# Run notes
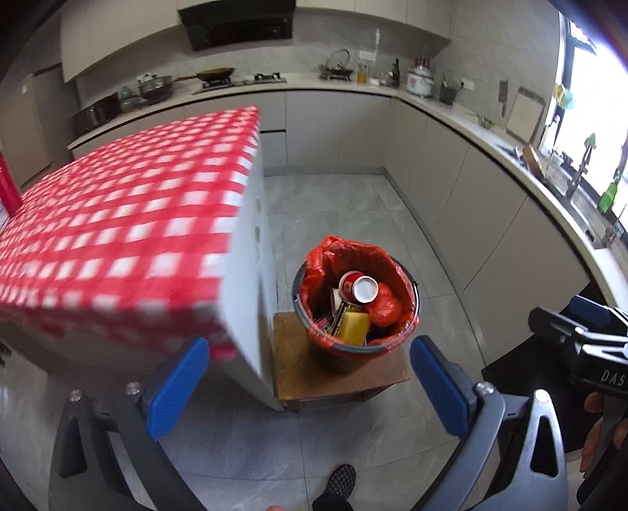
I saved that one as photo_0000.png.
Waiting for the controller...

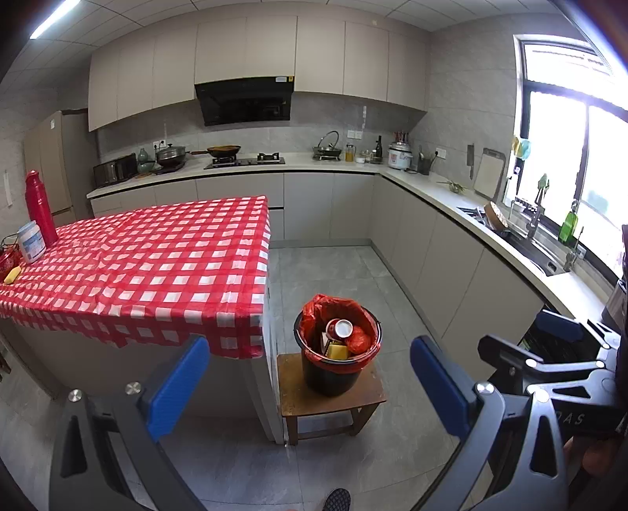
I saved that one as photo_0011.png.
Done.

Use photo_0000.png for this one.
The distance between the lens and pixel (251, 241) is 418 mm.
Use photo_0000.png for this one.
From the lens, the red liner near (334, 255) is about 501 mm away.
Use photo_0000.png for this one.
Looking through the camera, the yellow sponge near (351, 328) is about 460 mm away.
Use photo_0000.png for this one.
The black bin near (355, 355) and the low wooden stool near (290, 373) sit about 259 mm from each other.
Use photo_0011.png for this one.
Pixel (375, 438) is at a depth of 911 mm.
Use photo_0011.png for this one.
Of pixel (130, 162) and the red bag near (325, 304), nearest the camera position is the red bag near (325, 304).
